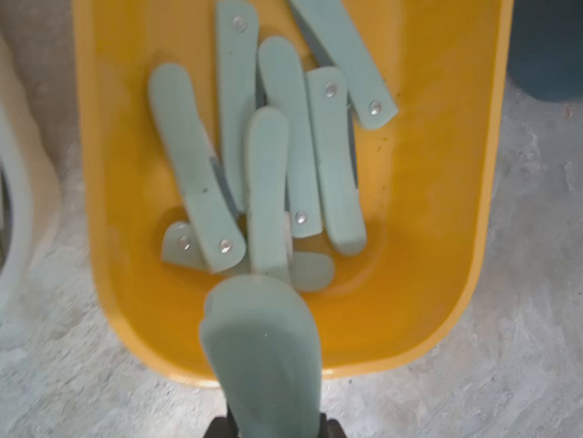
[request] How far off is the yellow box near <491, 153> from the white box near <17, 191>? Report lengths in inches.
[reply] 7.1 inches
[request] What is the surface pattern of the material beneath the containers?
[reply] The surface has a mottled grey pattern with irregular lighter and darker patches.
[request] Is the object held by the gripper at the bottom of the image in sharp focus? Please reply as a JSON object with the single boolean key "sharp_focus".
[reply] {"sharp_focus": false}
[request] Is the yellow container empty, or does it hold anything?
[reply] The yellow container is not empty, as it holds several pale green elongated objects.
